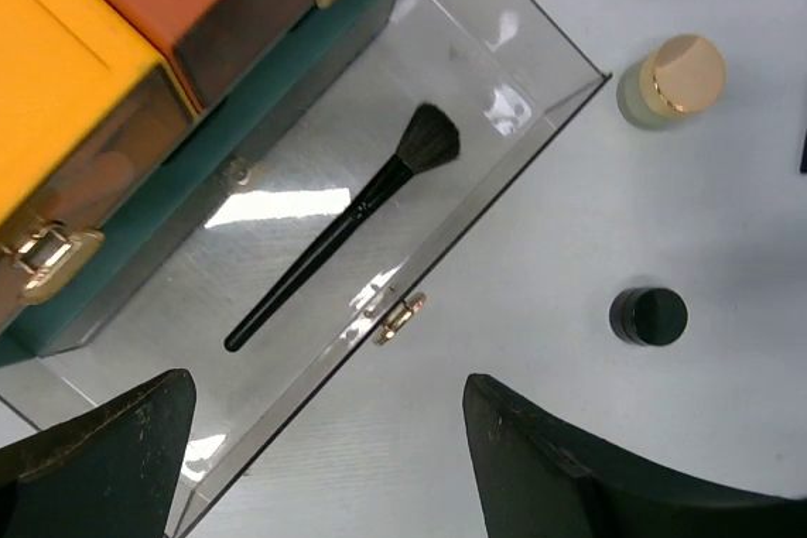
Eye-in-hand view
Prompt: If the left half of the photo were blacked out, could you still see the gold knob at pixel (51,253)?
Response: no

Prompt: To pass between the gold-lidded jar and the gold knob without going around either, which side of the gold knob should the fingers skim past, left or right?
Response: right

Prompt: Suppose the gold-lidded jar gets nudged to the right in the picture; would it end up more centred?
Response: no

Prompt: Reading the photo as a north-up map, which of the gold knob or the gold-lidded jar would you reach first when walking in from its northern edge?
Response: the gold-lidded jar

